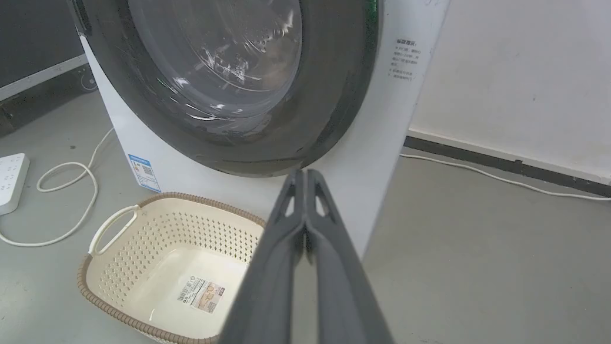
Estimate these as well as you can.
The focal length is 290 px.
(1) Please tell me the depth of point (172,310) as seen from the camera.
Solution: 580 millimeters
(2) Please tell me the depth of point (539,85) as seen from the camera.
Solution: 790 millimeters
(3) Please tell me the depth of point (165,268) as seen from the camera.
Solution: 649 millimeters
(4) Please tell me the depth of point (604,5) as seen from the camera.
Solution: 649 millimeters
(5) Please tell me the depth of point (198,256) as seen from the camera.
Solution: 675 millimeters
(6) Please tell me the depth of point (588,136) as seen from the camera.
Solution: 811 millimeters
